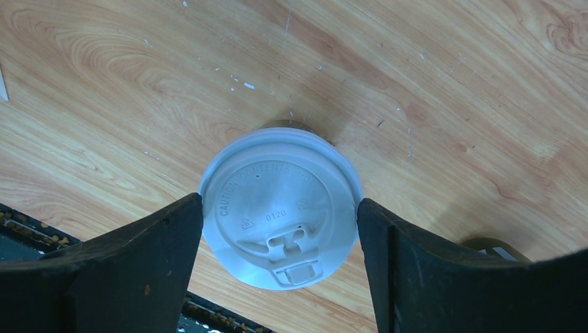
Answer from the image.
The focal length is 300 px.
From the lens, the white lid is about 5.7 in away.
